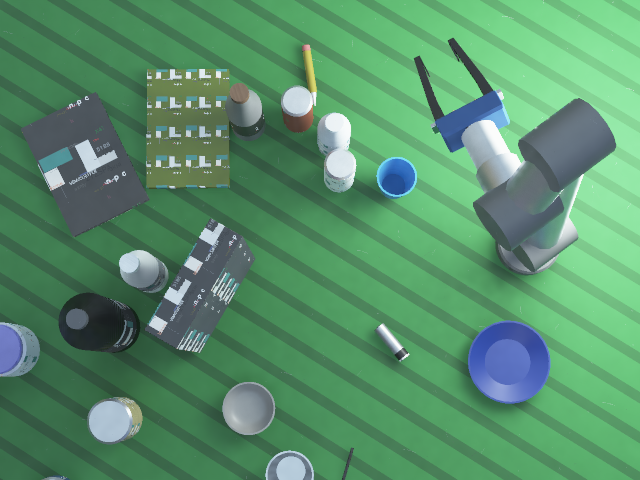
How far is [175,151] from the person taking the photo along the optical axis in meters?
1.968

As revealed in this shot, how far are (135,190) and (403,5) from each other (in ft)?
1.905

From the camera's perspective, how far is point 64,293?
195.4 centimetres

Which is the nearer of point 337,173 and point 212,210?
point 337,173

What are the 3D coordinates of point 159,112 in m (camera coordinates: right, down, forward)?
(-0.282, -0.224, 1.976)

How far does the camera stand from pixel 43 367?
1.939m

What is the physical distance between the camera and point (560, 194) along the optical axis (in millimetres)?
1517

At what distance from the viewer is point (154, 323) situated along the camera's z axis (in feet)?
5.324

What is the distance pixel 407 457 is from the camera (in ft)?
6.300

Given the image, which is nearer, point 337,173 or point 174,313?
point 174,313

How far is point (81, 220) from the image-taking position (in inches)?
77.03

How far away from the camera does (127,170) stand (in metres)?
1.967

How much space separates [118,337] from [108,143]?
38.4 centimetres

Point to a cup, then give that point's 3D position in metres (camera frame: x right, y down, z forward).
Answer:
[396, 177], at (0.134, -0.110, 1.973)

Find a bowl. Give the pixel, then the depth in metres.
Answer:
[248,408], 1.926 metres

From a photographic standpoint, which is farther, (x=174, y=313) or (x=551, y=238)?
(x=551, y=238)

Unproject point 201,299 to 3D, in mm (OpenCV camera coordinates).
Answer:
(-172, 86, 1627)

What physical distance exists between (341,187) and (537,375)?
46.5cm

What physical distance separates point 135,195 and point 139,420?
15.30 inches
